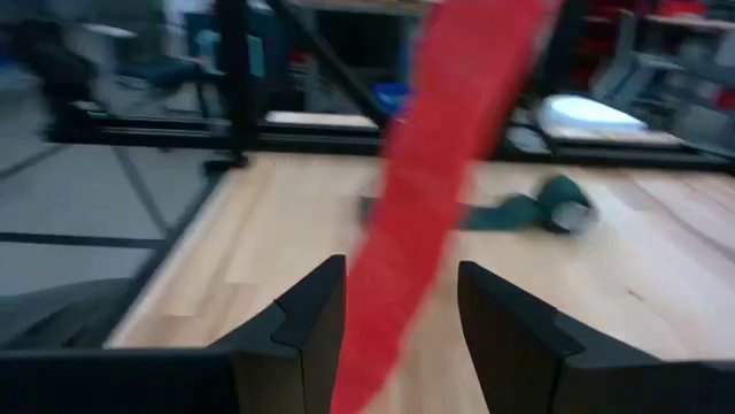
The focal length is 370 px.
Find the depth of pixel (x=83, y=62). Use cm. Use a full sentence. Along the camera's viewing axis, pixel (x=83, y=62) is 48 cm out.
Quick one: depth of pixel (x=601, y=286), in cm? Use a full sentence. Pixel (x=601, y=286) is at a depth of 32 cm.
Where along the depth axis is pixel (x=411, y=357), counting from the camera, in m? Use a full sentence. Measured from the camera, pixel (x=411, y=357) is 0.25 m away.
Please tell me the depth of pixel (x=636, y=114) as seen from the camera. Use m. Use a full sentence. From where the picture was taken, pixel (x=636, y=114) is about 3.03 m away.
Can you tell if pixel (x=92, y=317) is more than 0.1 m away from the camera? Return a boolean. true
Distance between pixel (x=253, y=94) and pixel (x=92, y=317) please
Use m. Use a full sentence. A straight line from pixel (x=253, y=94) to pixel (x=92, y=317) would be 0.33 m long.
